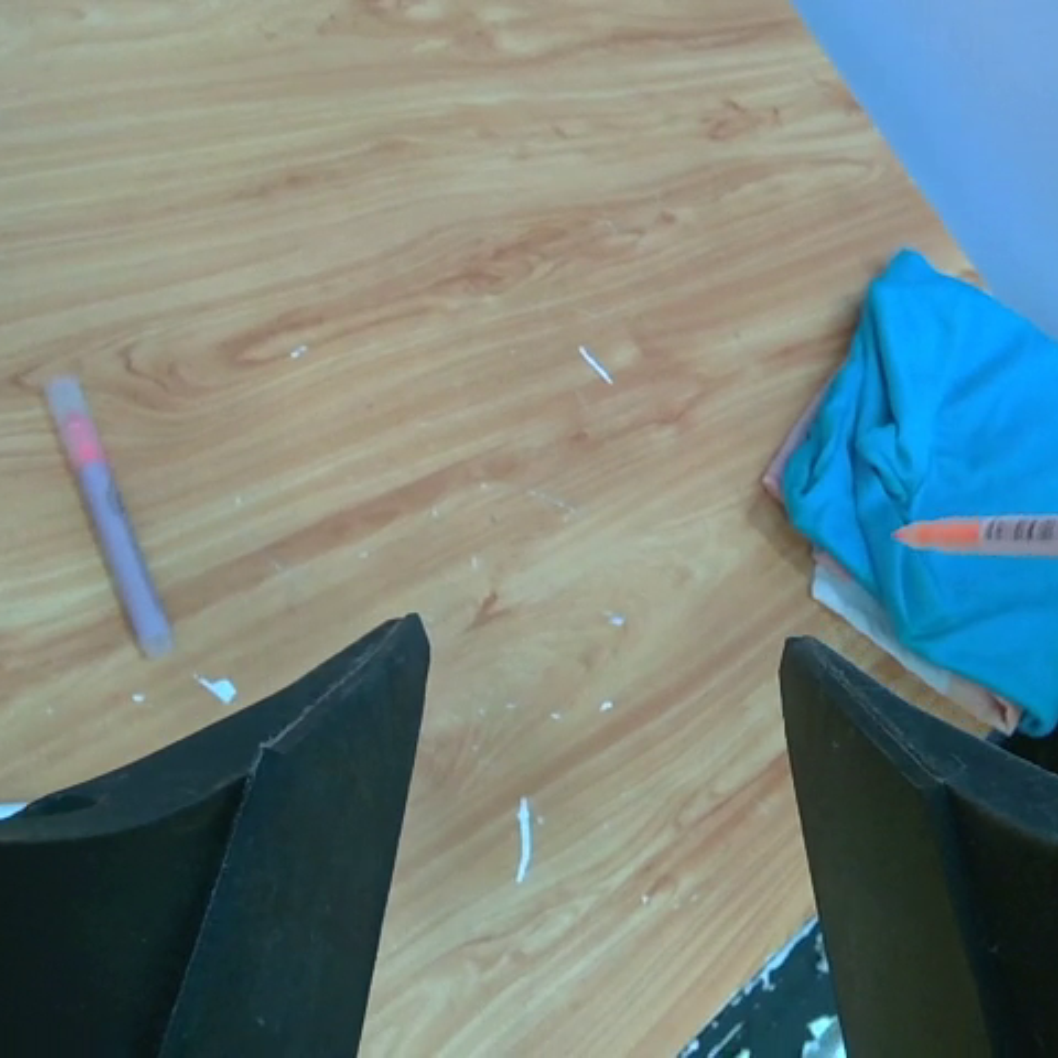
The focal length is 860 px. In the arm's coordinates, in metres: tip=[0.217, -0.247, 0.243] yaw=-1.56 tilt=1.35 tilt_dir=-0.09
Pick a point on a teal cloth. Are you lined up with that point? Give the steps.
Teal cloth: pixel (966, 486)
Going straight down, the gripper lands at: (357, 814)
Offset right in the image: about 0.332 m
Offset up in the image: about 0.217 m
Image right, in the arm's axes = (cos(yaw), sin(yaw)) = (cos(-1.56), sin(-1.56)) = (0.011, -1.000)
Image up, in the arm's axes = (-sin(yaw), cos(yaw)) = (1.000, 0.011)
Move = offset right * image right + offset up * image up = 0.332 * (0.011, -1.000) + 0.217 * (1.000, 0.011) = (0.221, -0.330) m
Target = tip + move = (0.217, -0.247) + (0.221, -0.330) = (0.438, -0.577) m
Length of the move = sqrt(0.221^2 + (-0.330)^2) = 0.397 m
Lined up (within 0.02 m)? 0.397 >= 0.02, so no
